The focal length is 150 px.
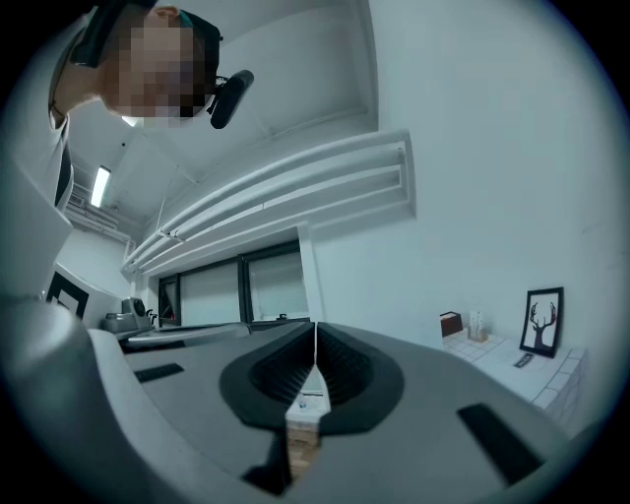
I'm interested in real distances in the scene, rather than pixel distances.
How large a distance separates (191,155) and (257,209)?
1.53 metres

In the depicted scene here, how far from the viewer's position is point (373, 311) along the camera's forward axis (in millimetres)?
1005

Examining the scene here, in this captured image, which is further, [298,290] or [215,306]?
[215,306]

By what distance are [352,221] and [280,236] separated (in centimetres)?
69.3

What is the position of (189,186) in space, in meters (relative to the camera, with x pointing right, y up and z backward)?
(-1.997, 1.000, -1.835)

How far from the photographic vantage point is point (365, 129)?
1361mm

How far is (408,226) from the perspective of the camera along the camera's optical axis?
111.7 cm

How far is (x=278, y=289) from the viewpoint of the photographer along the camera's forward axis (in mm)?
1397

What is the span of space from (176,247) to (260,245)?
1194mm

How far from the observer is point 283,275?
4.657 feet

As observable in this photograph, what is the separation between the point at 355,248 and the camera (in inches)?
46.35

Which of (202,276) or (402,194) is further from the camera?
(202,276)

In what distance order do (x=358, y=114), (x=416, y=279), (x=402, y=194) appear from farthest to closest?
(x=358, y=114)
(x=402, y=194)
(x=416, y=279)

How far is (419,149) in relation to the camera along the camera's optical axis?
2.432 ft

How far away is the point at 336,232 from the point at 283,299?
78.8 cm

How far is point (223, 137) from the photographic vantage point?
57.63 inches

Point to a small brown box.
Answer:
(451,323)

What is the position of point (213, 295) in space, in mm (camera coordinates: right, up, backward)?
(-1270, -574, -1590)
